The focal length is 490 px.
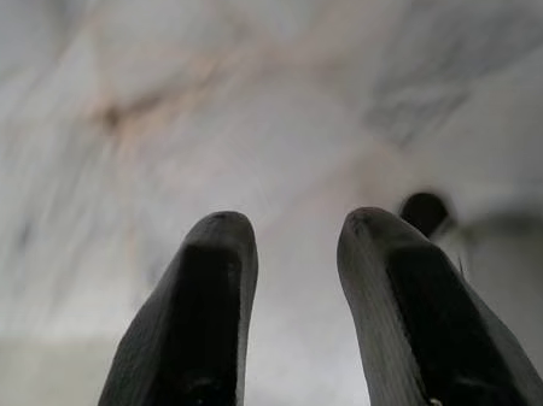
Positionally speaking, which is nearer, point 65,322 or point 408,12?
point 408,12

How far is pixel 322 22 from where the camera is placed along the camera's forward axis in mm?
692

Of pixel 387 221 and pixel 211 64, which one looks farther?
pixel 211 64

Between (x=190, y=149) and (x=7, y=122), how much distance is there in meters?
0.32

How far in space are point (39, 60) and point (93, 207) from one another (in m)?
0.26

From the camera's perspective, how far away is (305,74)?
69.2 cm

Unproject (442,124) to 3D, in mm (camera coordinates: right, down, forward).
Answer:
(227, -105, 664)

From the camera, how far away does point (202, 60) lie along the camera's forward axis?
721 millimetres

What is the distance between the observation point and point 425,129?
2.188 ft

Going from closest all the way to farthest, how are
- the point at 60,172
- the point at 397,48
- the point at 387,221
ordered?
the point at 387,221 < the point at 397,48 < the point at 60,172

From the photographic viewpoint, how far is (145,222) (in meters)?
0.73

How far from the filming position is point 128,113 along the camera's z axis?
2.426 feet

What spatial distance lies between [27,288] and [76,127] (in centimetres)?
26.5

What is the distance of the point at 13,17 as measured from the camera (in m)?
0.80

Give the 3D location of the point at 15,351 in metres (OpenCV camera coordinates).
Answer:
(-0.407, 0.236, 0.785)

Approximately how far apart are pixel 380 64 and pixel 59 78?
0.49 m

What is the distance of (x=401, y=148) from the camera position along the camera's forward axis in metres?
0.67

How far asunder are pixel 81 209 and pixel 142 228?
10.5 cm

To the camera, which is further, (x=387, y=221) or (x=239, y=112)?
(x=239, y=112)

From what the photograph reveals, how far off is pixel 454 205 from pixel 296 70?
28.1 centimetres

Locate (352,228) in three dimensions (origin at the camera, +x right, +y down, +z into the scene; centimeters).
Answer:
(1.7, 0.5, 10.5)

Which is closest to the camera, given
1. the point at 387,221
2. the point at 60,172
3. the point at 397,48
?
the point at 387,221

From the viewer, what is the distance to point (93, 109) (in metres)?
0.76
